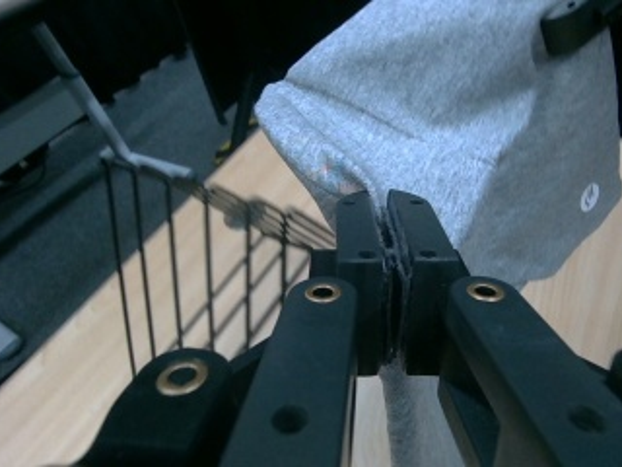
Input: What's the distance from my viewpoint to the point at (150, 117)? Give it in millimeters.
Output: Estimated at 2052 millimeters.
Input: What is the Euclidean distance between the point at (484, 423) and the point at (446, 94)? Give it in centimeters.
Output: About 13.3 centimeters.
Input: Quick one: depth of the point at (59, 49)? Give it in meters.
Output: Somewhere near 1.496 meters.
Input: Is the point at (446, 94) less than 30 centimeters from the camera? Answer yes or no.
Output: Yes
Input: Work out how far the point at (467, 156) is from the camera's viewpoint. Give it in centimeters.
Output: Estimated at 16.4 centimeters.
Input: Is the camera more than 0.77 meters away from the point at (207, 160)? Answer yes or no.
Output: Yes
